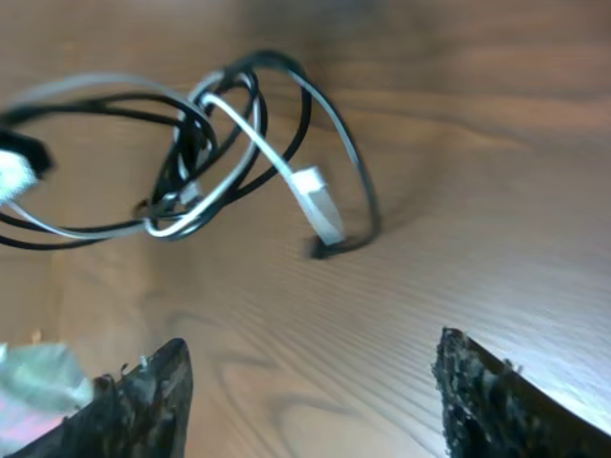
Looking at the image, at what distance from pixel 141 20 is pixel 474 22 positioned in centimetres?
50.0

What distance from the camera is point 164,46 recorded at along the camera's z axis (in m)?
0.506

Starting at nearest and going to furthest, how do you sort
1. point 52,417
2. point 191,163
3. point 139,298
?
1. point 191,163
2. point 139,298
3. point 52,417

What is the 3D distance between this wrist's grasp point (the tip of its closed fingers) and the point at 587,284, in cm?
15.1

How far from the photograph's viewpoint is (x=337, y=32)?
0.951ft

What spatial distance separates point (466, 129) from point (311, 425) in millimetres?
238

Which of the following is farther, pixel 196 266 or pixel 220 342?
pixel 196 266

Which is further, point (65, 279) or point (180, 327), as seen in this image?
point (65, 279)

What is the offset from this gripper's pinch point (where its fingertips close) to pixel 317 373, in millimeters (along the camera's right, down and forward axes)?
(10, 73, 212)

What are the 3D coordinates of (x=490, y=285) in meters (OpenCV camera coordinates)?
(0.095, 0.029, 0.212)

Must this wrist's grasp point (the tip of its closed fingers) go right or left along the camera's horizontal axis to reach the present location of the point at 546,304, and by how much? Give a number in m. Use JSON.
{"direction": "right", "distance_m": 0.113}

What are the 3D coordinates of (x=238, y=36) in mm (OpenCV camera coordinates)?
(-62, -180, 384)

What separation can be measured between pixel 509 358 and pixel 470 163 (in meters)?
0.101

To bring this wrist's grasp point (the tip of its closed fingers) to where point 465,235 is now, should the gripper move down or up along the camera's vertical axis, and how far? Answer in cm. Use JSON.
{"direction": "up", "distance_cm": 3.1}

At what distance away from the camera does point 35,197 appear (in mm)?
893

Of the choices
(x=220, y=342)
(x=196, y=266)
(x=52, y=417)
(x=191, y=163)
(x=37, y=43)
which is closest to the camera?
(x=191, y=163)

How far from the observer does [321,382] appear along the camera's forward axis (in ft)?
1.000

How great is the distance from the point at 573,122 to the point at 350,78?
14.3cm

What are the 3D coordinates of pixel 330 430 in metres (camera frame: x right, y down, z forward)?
(0.018, 0.146, 0.298)

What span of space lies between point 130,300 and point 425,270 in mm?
492

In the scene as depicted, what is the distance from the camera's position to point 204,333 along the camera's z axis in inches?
17.18

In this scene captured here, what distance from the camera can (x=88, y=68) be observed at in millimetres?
760

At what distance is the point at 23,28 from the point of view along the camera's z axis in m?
0.824

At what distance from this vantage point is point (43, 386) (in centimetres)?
98.6

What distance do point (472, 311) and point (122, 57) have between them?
622 mm

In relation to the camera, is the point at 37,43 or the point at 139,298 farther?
the point at 37,43

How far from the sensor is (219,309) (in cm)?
41.3
